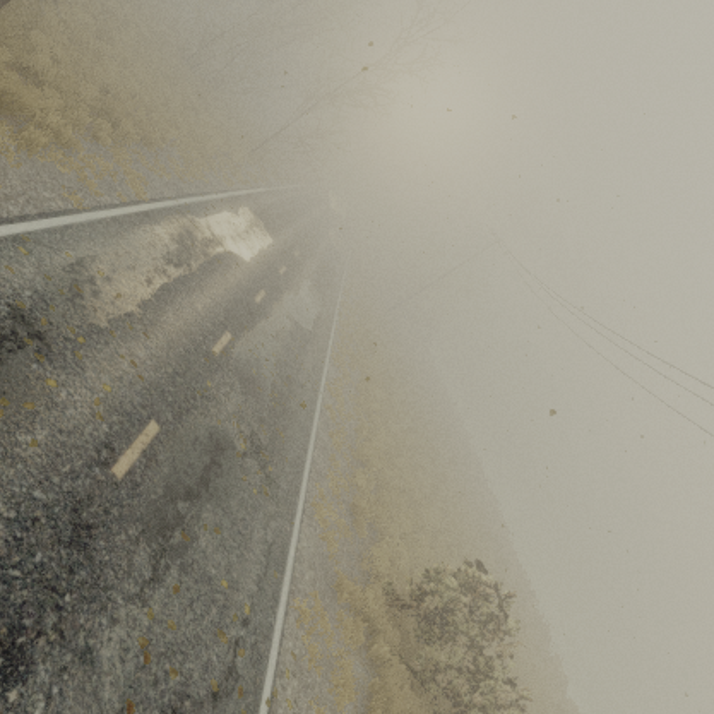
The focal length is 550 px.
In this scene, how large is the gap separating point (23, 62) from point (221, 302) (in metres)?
6.71

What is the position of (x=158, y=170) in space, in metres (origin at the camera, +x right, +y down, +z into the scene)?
(-5.84, -5.58, 16.32)

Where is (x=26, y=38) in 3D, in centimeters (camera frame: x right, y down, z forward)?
(-809, -787, 1355)

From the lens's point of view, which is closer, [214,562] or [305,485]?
[214,562]

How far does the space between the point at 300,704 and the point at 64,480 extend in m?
5.05

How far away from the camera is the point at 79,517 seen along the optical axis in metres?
6.63

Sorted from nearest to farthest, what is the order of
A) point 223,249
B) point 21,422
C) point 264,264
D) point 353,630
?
1. point 21,422
2. point 353,630
3. point 223,249
4. point 264,264

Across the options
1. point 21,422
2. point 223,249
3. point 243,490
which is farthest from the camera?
point 223,249

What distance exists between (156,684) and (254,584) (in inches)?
107

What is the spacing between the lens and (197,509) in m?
8.69

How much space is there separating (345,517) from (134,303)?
7529 millimetres

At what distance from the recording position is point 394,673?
11196mm

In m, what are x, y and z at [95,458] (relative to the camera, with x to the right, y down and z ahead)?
(-3.34, 1.27, 7.37)

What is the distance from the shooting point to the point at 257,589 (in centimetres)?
904

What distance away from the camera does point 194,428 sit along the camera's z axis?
984 cm

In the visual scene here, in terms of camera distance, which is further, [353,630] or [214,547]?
[353,630]

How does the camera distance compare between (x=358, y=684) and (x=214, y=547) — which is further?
(x=358, y=684)

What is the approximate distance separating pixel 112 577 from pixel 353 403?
15358mm

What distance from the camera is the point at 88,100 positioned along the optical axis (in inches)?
552

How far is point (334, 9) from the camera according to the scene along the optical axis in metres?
30.6
